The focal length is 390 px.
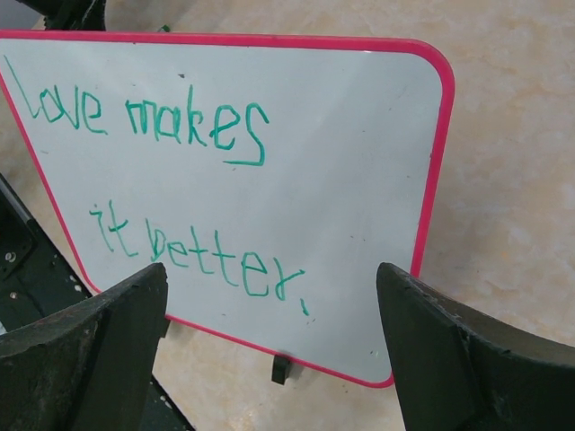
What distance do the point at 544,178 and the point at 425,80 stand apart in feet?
0.81

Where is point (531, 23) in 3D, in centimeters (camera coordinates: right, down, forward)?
(25.7, -20.2, 40.9)

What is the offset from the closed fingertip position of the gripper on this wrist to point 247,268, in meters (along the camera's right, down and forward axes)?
(-0.027, 0.022, 0.170)

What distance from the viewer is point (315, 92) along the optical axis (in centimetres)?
21.8

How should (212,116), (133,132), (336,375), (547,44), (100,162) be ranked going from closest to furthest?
(212,116), (133,132), (100,162), (336,375), (547,44)

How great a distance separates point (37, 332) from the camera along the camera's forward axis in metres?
0.08

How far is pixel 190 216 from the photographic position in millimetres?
313

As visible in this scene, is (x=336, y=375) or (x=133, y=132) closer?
(x=133, y=132)

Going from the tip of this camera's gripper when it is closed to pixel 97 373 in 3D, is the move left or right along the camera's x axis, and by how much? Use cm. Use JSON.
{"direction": "left", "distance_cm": 3.8}

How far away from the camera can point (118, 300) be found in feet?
0.32

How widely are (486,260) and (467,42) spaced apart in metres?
0.24

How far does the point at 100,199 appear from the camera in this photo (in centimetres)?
34.9

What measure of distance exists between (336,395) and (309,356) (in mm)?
56

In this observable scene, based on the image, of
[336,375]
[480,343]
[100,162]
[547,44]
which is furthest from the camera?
[547,44]

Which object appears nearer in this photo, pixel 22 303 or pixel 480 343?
pixel 480 343

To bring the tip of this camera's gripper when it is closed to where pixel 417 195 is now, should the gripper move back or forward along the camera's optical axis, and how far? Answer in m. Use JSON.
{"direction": "forward", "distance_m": 0.077}

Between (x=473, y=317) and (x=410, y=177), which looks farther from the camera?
(x=410, y=177)

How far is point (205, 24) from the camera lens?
1.796 ft

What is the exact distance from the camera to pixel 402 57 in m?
0.19

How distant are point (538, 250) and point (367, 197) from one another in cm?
21.3

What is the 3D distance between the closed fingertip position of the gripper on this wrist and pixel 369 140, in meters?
0.11

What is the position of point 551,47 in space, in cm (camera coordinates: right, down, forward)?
(26.9, -17.2, 39.6)

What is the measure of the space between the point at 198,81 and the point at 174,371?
0.32 metres

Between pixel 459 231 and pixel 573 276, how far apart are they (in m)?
0.10

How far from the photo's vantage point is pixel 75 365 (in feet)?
0.26

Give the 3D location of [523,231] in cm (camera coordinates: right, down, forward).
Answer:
(21.8, 1.5, 35.8)

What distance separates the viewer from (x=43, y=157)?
34.9cm
